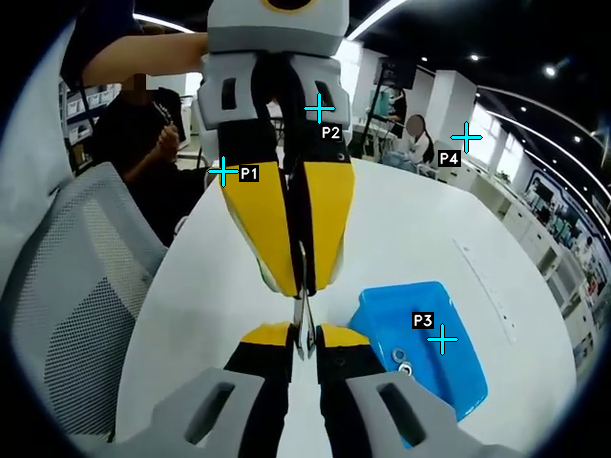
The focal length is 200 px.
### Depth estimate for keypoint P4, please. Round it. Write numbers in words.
three hundred one centimetres

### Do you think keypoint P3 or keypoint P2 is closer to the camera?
keypoint P2

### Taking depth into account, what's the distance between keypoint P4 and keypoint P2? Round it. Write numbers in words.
four hundred ninety-six centimetres

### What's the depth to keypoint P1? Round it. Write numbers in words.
six centimetres

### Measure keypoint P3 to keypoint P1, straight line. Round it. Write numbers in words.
twenty-seven centimetres

